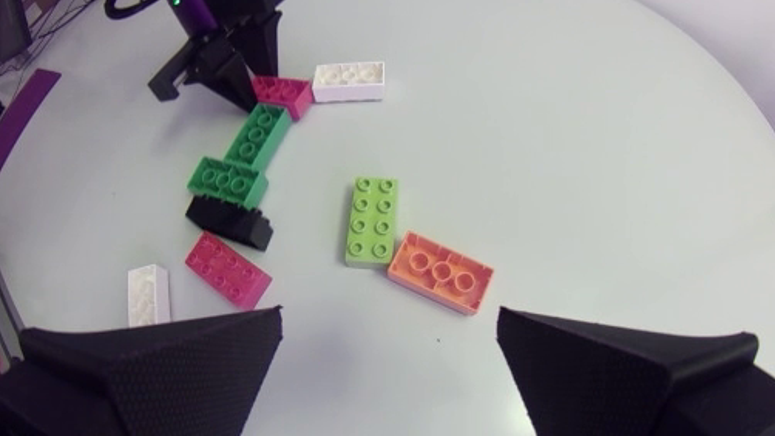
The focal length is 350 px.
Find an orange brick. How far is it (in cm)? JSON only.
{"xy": [440, 269], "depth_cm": 22.8}
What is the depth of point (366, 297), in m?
0.237
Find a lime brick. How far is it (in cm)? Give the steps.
Position in the image: (374, 218)
Opposite edges: (349, 220), (395, 224)
Apparent size = √((395 − 349)² + (224 − 220)²) = 46 px
Physical size ≈ 3.1 cm
Distance = focal length × physical size ÷ apparent size = 350 × 3.1 ÷ 46 = 23.6 cm
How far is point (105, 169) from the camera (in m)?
0.292
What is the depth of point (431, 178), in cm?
27.2
